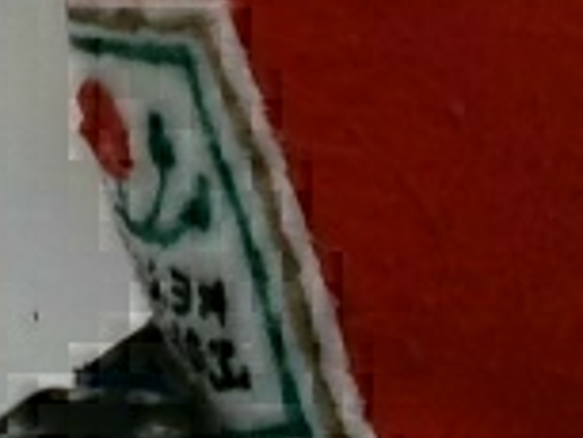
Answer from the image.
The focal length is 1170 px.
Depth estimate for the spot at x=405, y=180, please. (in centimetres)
11.9

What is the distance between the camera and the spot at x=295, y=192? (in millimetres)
119

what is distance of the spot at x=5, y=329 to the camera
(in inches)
10.0

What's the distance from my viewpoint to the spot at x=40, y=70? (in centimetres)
25.1

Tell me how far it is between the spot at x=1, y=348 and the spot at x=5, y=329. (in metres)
0.004

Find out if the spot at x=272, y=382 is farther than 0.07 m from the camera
yes

